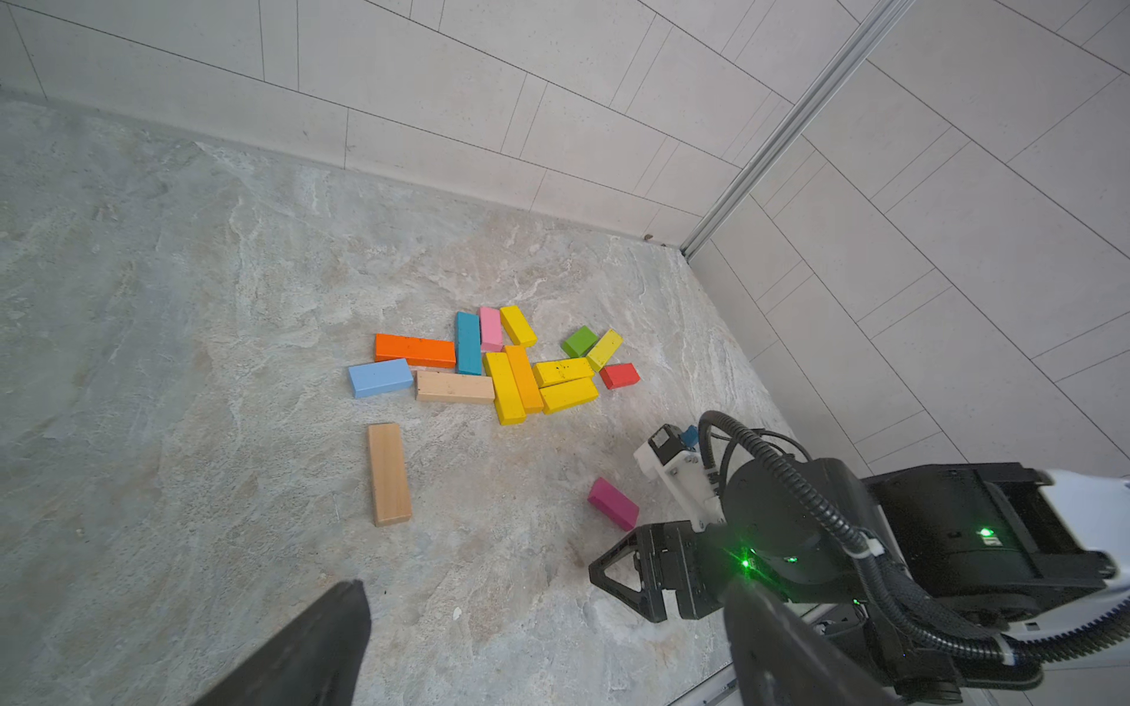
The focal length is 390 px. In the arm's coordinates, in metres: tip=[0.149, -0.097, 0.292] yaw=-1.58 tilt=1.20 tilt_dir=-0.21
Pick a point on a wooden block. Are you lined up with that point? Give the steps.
Wooden block: pixel (386, 449)
Spot straight below the gripper: (380, 677)
Gap right in the image ≈ -0.037 m
Gap up in the image ≈ 0.160 m
Image right, in the arm's axes = (cos(yaw), sin(yaw)) = (cos(-1.58), sin(-1.58)) = (-0.009, -1.000)
Image up, in the arm's axes = (-sin(yaw), cos(yaw)) = (1.000, -0.009)
Move = gap right × image right + gap up × image up = -0.037 × (-0.009, -1.000) + 0.160 × (1.000, -0.009) = (0.160, 0.036) m
Target = tip + move = (0.149, -0.097) + (0.160, 0.036) = (0.309, -0.061) m
Distance to move = √(0.160² + 0.036²) = 0.164 m
Lined up (within 0.02 m)? 0.164 ≥ 0.02, so no
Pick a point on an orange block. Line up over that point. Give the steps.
Orange block: pixel (425, 351)
Spot straight below the gripper: (380, 677)
Gap right in the image ≈ -0.024 m (measured in the arm's xy plane; from this camera angle, the point appears right of the landing spot)
Gap up in the image ≈ 0.278 m
Image right, in the arm's axes = (cos(yaw), sin(yaw)) = (cos(-1.58), sin(-1.58)) = (-0.009, -1.000)
Image up, in the arm's axes = (-sin(yaw), cos(yaw)) = (1.000, -0.009)
Move = gap right × image right + gap up × image up = -0.024 × (-0.009, -1.000) + 0.278 × (1.000, -0.009) = (0.278, 0.021) m
Target = tip + move = (0.149, -0.097) + (0.278, 0.021) = (0.427, -0.076) m
Distance to move = √(0.278² + 0.021²) = 0.279 m
Lined up to begin with (within 0.02 m)? 0.279 ≥ 0.02, so no
